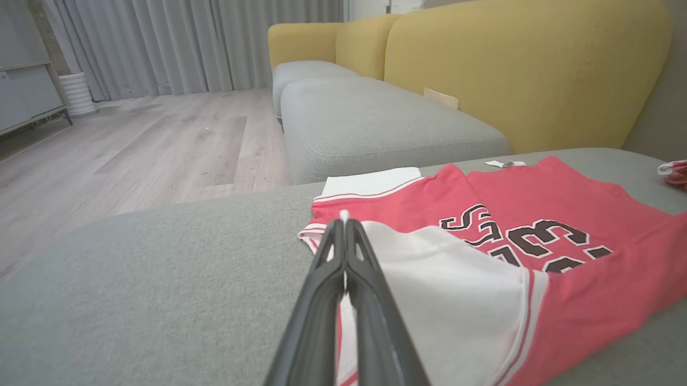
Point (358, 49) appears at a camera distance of 184.9 centimetres.
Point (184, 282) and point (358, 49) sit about 201.6 centimetres from each other.
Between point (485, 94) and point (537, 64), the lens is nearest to point (537, 64).
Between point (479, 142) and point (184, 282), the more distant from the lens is point (479, 142).
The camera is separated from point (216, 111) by 238.4 centimetres.
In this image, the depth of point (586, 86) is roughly 56.8 centimetres.
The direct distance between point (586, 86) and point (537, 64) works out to 12.3 centimetres.
